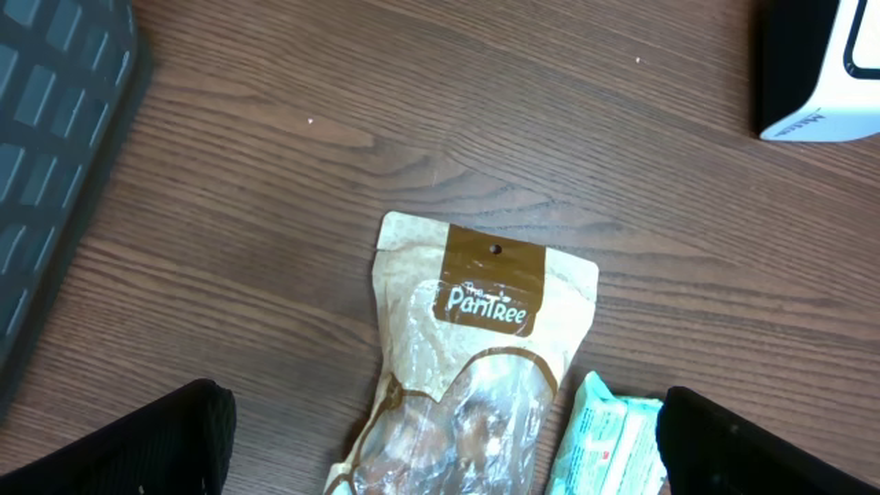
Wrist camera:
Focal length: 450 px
Query: Plotting raw top-origin pixel (x, y) centers on a standard y-up chart, which point sits nearer the chart's top, the PanTree snack pouch at (487, 296) or the teal packet at (609, 465)?
Result: the teal packet
Query: To slide the teal packet at (609, 465) horizontally in the image until it touches the white barcode scanner at (820, 95), which way does the teal packet at (609, 465) move, right or left?
Result: right
Query: In a copy of this image mirrored left-to-right, is the white barcode scanner at (820, 95) to the right or left of the PanTree snack pouch at (487, 296)?
Result: left
Query: If you read the image row by row starting at the top edge, which of the white barcode scanner at (820, 95) or the teal packet at (609, 465) comes up first?
Result: the white barcode scanner
